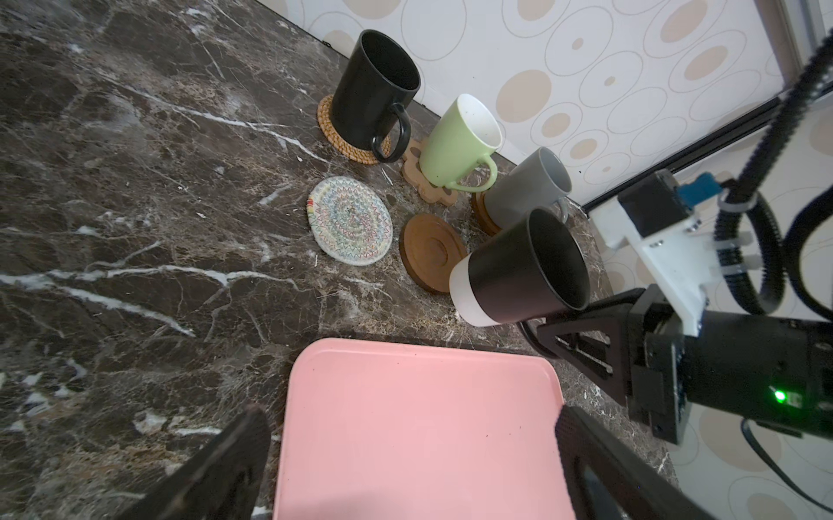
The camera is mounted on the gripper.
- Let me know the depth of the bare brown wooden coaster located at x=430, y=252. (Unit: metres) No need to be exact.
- 0.39 metres
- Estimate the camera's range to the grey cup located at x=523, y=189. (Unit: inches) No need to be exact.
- 18 inches
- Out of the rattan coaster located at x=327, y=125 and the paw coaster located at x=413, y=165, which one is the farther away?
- The paw coaster
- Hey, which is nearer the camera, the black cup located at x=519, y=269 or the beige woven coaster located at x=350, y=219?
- The black cup
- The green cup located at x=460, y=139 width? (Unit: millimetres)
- 96 millimetres
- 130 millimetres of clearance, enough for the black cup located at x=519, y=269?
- Yes
